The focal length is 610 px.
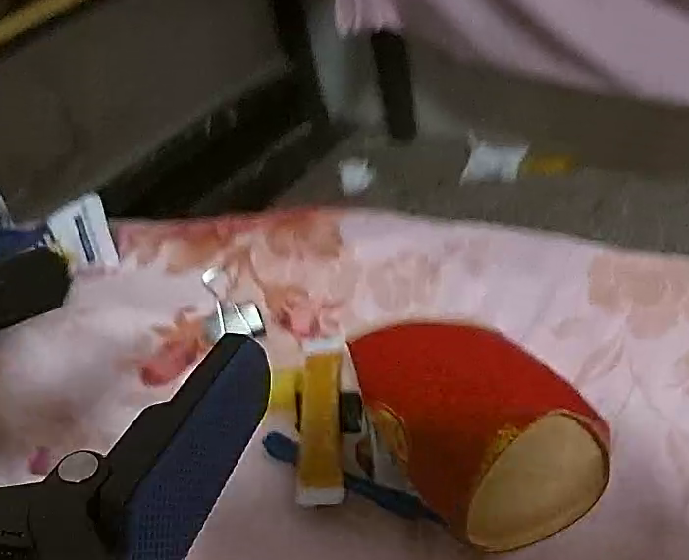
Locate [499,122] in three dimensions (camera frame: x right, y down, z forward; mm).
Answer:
(310, -319, 1167)

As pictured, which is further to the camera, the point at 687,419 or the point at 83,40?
the point at 83,40

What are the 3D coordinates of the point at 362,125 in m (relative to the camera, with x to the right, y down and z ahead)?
(0.039, -0.366, 1.415)

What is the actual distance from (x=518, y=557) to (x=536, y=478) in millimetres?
37

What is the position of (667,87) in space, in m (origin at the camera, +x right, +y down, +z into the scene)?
(0.468, -0.275, 0.758)

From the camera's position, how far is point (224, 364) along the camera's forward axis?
10.4 cm

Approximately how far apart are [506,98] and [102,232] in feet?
3.14

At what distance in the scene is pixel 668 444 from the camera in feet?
0.57

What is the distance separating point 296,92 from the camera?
1413 millimetres

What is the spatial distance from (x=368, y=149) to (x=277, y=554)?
1200 mm

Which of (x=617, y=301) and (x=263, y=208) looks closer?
(x=617, y=301)

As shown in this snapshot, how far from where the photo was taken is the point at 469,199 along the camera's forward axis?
1097 mm

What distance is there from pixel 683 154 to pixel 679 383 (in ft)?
3.05

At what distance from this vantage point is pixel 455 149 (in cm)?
123.6

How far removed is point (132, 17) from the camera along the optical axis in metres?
1.09

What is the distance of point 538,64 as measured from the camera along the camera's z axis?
0.88 meters

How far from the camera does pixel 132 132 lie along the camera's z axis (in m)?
1.19

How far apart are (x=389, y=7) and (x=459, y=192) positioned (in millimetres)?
373

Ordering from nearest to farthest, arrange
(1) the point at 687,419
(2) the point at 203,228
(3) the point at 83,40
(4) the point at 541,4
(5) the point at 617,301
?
(1) the point at 687,419 → (5) the point at 617,301 → (2) the point at 203,228 → (4) the point at 541,4 → (3) the point at 83,40

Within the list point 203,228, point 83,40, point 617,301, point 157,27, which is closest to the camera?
point 617,301

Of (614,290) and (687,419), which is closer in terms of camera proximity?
(687,419)

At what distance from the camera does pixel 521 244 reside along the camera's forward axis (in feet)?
0.86

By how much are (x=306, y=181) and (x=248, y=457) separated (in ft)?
3.60
